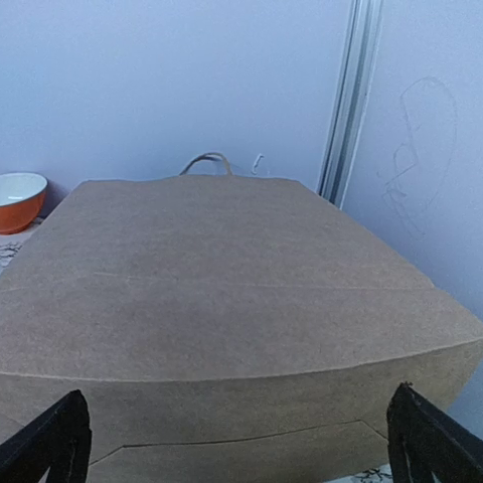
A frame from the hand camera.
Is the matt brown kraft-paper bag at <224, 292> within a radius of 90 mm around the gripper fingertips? Yes
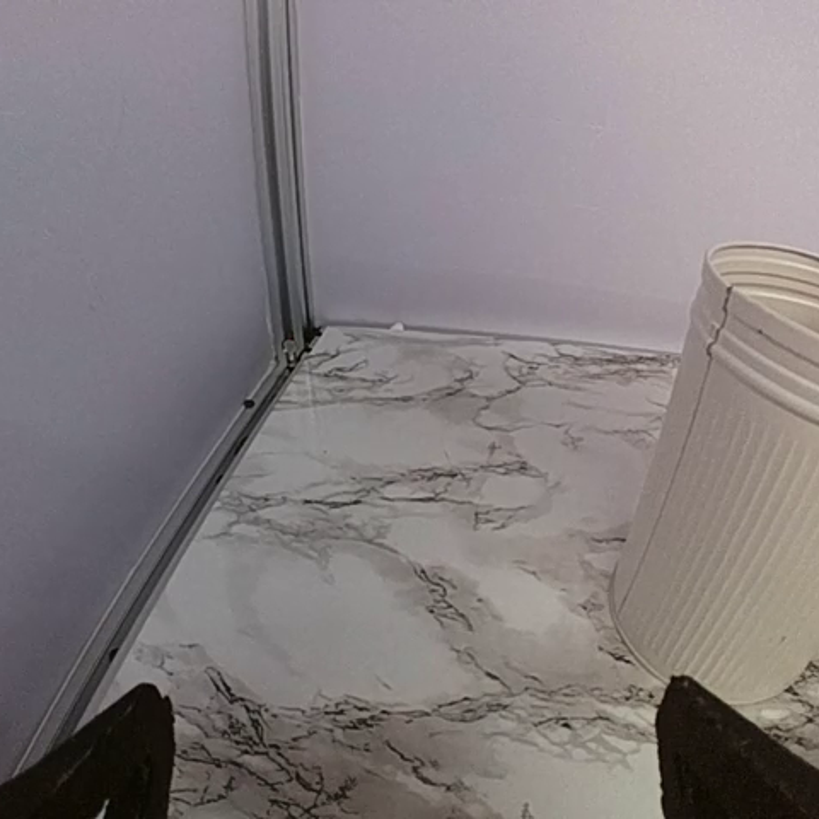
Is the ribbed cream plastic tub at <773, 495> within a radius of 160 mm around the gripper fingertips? Yes
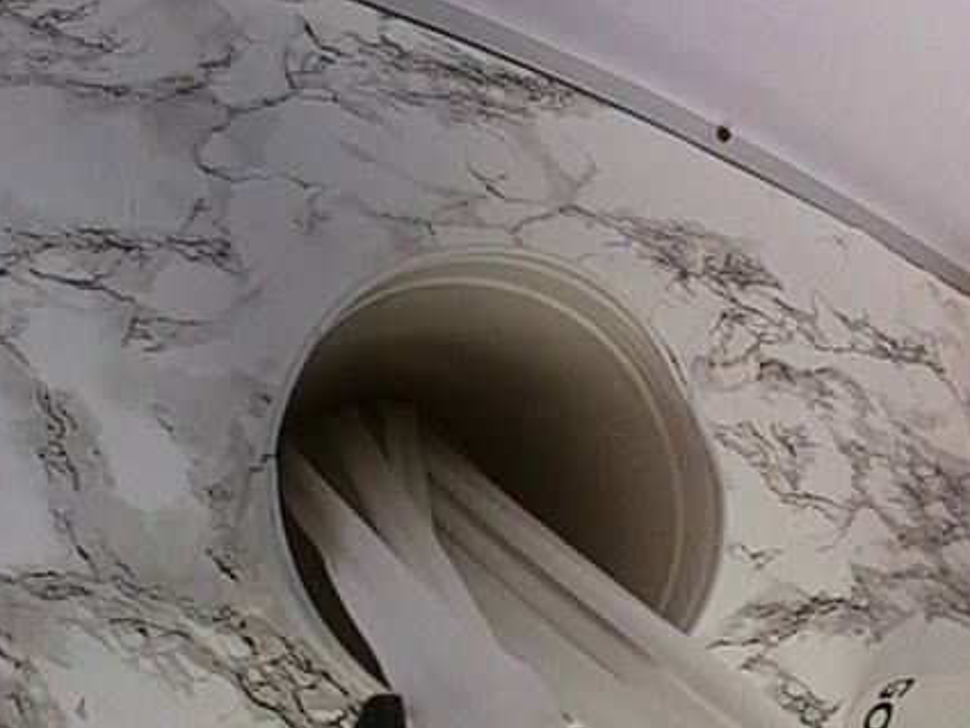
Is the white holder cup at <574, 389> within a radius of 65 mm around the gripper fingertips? No
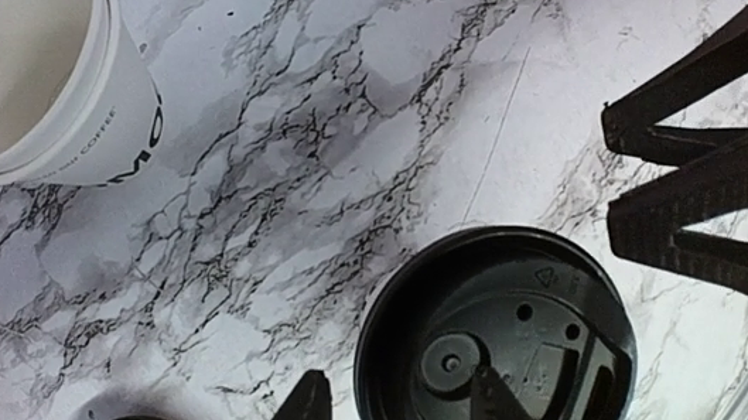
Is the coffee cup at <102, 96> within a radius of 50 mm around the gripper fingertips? No
